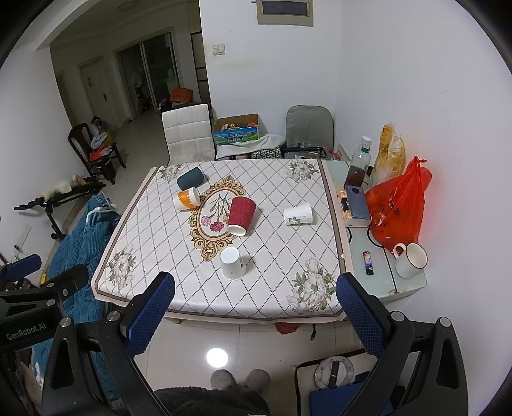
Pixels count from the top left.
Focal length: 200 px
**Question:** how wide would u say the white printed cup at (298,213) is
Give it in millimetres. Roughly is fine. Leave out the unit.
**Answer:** 66

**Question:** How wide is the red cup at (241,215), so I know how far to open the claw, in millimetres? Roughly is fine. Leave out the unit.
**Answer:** 76

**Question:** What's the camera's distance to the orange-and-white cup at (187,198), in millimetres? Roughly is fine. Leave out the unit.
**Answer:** 698

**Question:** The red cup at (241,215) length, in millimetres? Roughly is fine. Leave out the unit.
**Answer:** 132

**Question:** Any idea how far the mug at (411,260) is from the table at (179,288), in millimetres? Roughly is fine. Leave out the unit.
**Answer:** 729

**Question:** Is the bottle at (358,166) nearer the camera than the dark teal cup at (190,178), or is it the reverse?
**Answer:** bottle

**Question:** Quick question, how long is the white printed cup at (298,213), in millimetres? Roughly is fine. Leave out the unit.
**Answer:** 96

